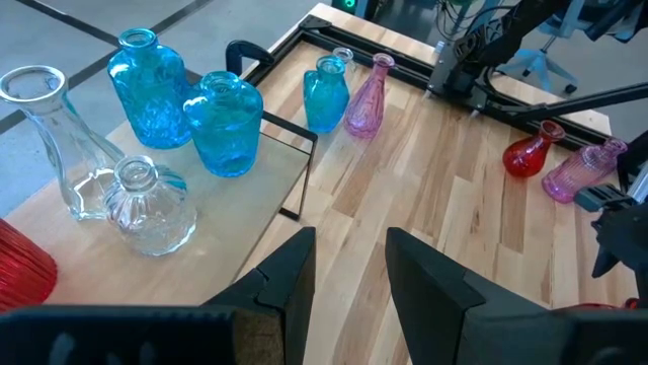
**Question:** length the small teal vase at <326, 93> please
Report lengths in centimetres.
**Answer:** It comes to about 13 centimetres.

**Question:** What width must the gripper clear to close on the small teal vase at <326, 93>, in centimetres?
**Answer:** roughly 7 centimetres

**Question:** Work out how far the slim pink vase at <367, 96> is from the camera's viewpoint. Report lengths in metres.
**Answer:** Somewhere near 0.56 metres.

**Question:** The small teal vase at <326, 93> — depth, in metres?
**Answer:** It's 0.52 metres away.

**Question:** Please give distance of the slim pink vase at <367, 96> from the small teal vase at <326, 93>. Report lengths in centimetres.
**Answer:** My estimate is 8 centimetres.

